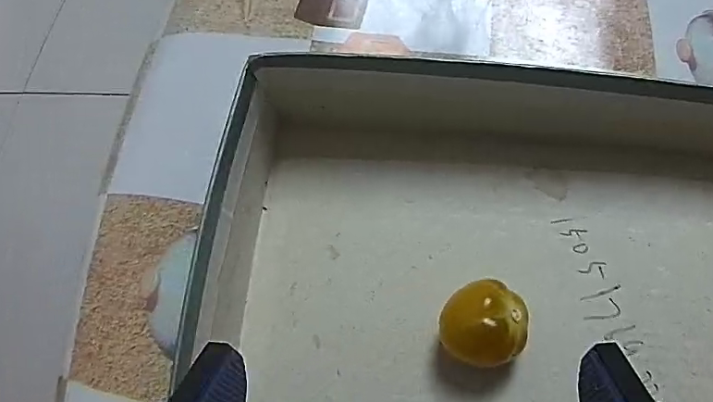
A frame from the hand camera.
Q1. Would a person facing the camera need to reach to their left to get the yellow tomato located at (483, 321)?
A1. yes

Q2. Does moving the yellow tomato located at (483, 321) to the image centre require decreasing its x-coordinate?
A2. yes

